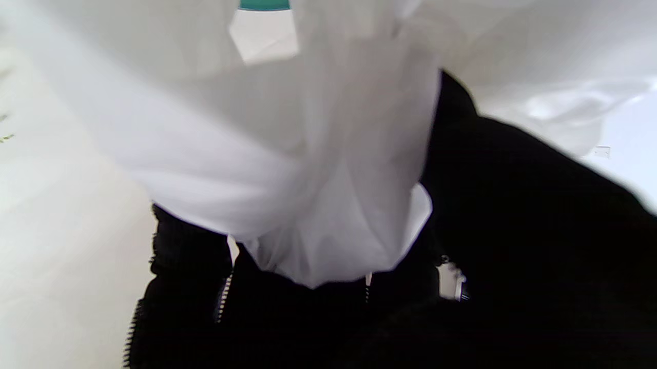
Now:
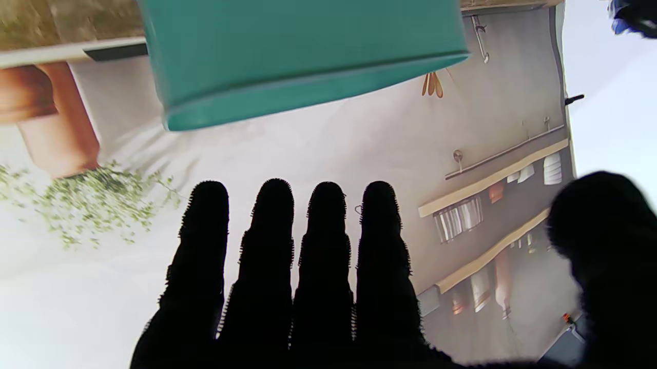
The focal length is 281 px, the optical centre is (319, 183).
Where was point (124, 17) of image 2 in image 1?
out of view
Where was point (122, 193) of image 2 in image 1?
out of view
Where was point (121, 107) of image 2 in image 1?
out of view
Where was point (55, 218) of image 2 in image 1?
out of view
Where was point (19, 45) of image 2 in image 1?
out of view
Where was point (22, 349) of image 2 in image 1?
out of view
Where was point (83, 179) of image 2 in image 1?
out of view
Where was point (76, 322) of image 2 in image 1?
out of view
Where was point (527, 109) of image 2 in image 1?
hidden
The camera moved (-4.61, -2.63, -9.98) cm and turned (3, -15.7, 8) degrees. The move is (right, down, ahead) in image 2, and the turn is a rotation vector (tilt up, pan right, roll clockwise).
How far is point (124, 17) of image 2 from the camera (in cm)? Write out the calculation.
Match in image 1: out of view, so can't triangulate
Depth by eye ≈ 31.2 cm
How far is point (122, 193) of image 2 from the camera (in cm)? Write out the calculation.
Match in image 1: out of view, so can't triangulate
Depth by eye ≈ 44.0 cm
